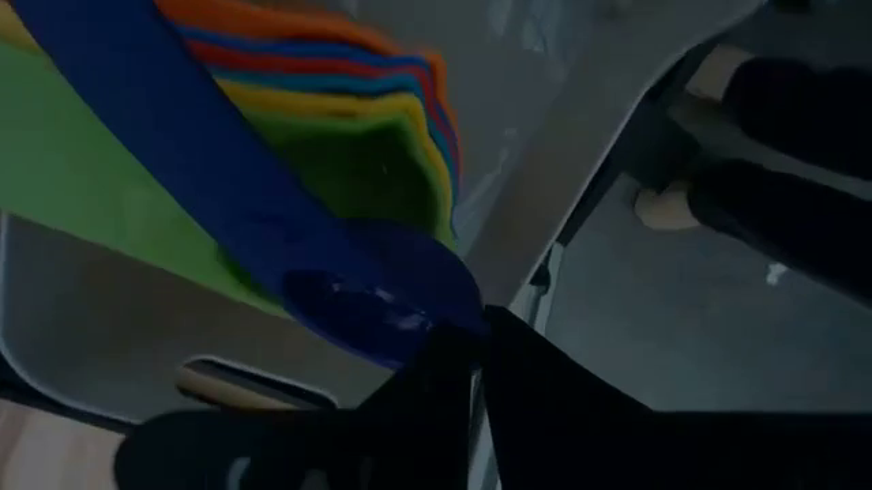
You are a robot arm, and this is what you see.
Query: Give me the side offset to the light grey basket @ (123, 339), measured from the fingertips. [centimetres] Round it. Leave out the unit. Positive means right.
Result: -12
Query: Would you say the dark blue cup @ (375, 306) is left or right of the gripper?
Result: left
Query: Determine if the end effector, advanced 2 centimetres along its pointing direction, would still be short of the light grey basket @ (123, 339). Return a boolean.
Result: true
